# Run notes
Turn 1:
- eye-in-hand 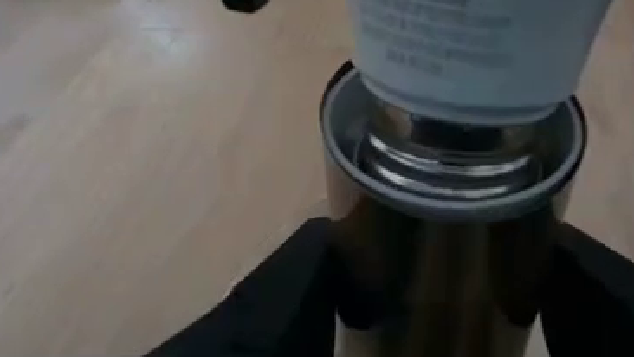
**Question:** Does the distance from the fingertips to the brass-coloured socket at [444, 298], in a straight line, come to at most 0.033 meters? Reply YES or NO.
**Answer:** YES

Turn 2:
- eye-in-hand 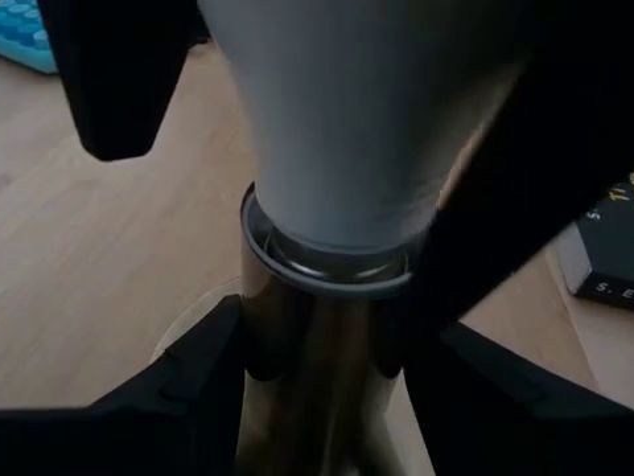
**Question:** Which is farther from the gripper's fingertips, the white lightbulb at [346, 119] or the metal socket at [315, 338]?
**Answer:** white lightbulb

